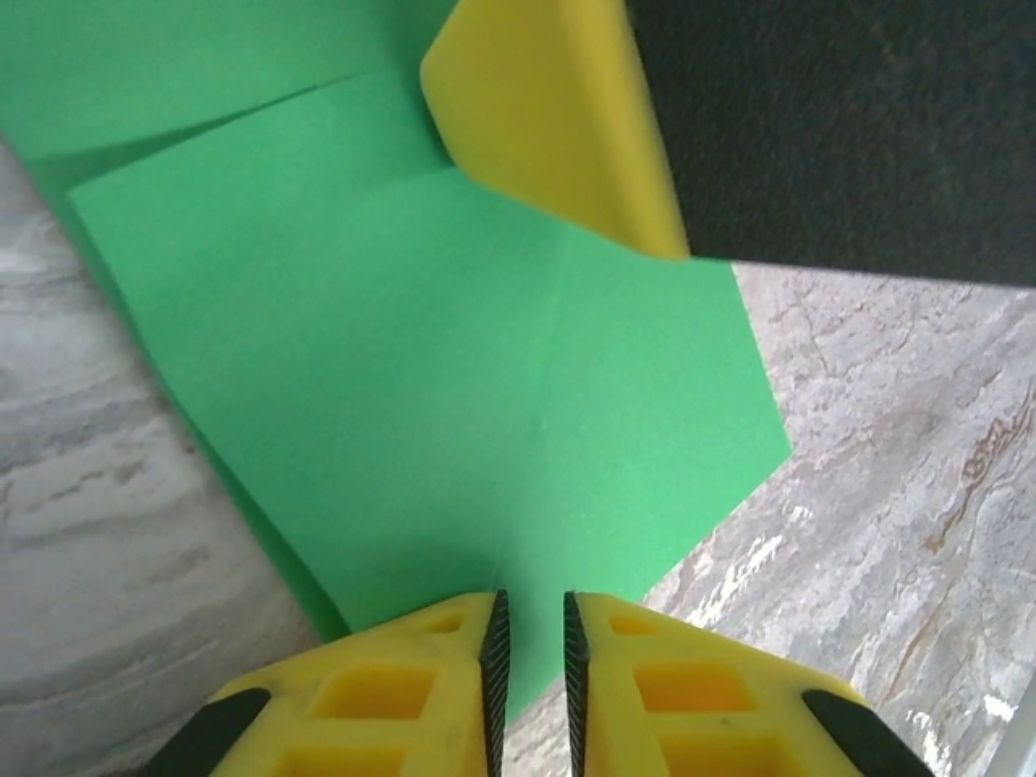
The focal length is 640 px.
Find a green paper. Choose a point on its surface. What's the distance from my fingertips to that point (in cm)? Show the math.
Where the fingertips would meet: pixel (534, 628), depth ≈ 9.3 cm
Green paper: pixel (462, 395), depth ≈ 9.1 cm
Forward = object depth − fingertip depth = 9.1 − 9.3 = -0.2 cm
Right of the fingertips ≈ -1.0 cm
Down from the fingertips ≈ -3.4 cm
Distance = √(forward² + right² + down²) = √((-0.2)² + (-1.0)² + (-3.4)²) = 3.5 cm
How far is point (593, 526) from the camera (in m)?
0.105
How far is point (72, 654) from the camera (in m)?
0.068
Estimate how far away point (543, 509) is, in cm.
9.9
